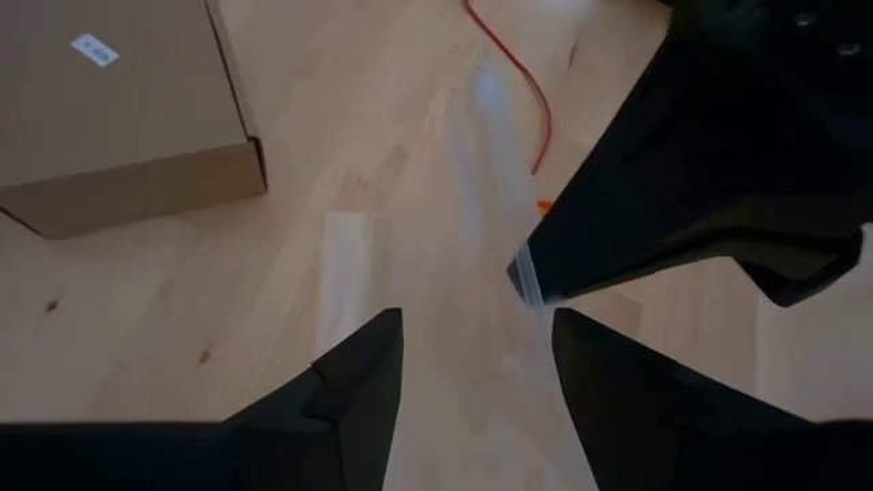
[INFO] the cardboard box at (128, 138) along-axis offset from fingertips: 0.091 metres
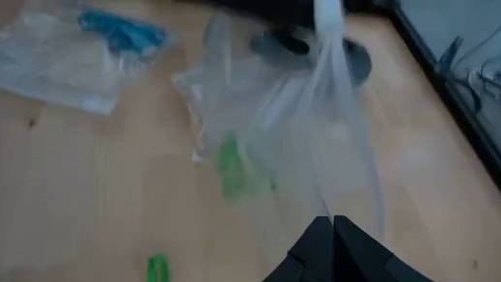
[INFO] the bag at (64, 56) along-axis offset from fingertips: 0.246 metres
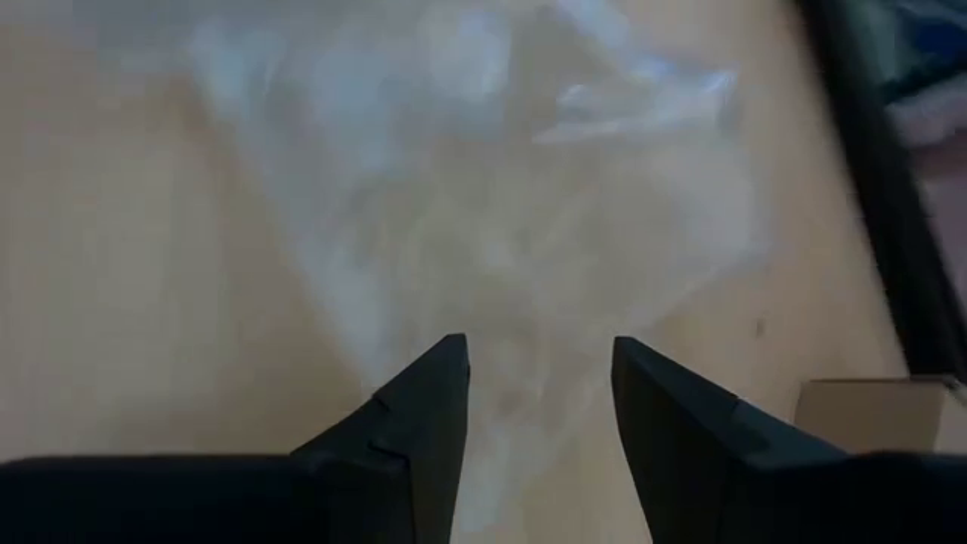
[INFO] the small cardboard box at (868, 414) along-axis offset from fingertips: 0.054 metres
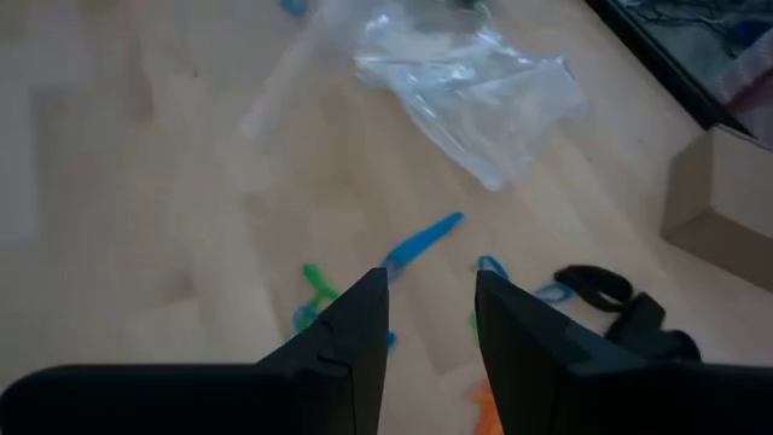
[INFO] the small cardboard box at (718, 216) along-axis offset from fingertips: 0.187 metres
